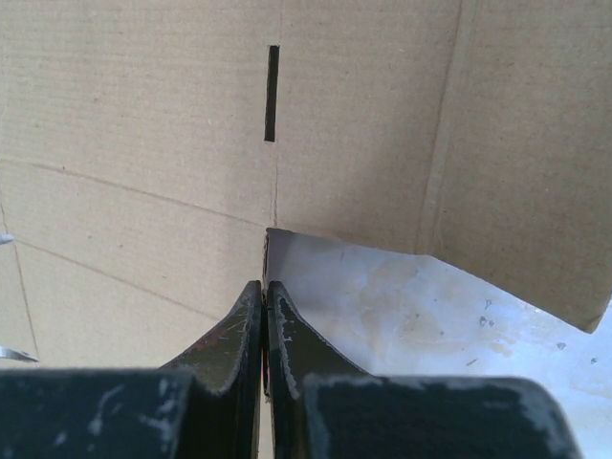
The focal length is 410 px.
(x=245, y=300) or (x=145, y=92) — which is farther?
(x=145, y=92)

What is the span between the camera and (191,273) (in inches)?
7.09

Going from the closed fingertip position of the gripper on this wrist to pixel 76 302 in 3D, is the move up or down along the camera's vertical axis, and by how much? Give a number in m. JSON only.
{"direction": "down", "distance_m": 0.020}

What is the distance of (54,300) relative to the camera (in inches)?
9.09

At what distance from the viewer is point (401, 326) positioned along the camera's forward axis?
6.42 inches

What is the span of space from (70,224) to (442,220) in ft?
0.59

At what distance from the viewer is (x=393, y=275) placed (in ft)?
0.52

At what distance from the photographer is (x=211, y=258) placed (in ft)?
0.57

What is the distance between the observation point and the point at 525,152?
117 mm

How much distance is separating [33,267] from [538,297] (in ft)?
0.82

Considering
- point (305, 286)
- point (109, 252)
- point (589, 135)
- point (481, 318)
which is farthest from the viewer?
point (109, 252)

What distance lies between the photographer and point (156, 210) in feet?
0.58

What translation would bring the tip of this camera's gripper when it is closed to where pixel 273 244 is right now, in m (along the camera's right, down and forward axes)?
(0.001, -0.015, 0.023)

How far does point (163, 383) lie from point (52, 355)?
273 mm

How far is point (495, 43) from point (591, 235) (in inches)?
2.27

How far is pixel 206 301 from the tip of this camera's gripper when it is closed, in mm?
47

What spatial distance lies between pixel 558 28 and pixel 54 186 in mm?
214

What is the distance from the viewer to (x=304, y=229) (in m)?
0.15

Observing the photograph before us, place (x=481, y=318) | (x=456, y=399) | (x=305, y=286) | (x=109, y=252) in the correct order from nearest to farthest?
1. (x=456, y=399)
2. (x=481, y=318)
3. (x=305, y=286)
4. (x=109, y=252)

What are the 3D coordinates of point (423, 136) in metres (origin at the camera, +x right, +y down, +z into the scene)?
(0.035, -0.028, 0.128)

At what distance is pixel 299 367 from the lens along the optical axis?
7.5 cm

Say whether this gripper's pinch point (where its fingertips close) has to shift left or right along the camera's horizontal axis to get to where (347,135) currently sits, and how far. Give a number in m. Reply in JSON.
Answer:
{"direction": "right", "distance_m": 0.028}

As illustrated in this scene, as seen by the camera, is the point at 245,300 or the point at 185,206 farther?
the point at 185,206

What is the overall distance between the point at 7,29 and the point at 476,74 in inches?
7.96

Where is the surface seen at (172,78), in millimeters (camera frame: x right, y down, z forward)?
(-51, -58, 155)

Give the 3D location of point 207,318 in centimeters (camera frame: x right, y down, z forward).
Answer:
(-4.5, 4.1, 18.5)

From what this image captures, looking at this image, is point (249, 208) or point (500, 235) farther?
point (249, 208)
